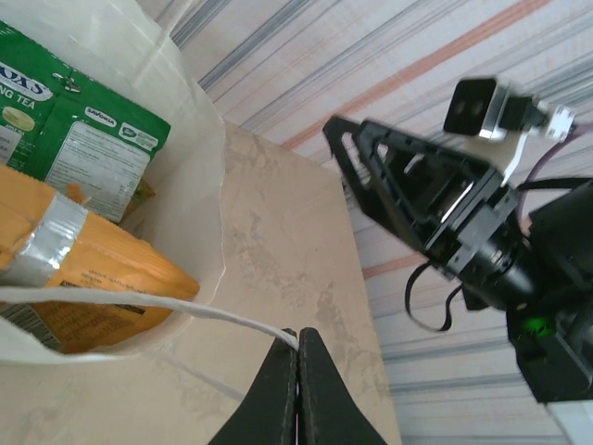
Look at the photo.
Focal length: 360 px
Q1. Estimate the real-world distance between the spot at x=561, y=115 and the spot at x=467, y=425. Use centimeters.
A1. My estimate is 79.2 cm.

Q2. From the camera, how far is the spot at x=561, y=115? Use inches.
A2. Roughly 9.0 in from the viewpoint.

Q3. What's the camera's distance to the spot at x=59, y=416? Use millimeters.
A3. About 340 mm from the camera.

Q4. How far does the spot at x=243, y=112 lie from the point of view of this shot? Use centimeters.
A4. It's about 68.7 cm away.

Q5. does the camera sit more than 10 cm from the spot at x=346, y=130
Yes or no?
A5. Yes

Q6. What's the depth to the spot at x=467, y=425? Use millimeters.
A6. About 788 mm from the camera.

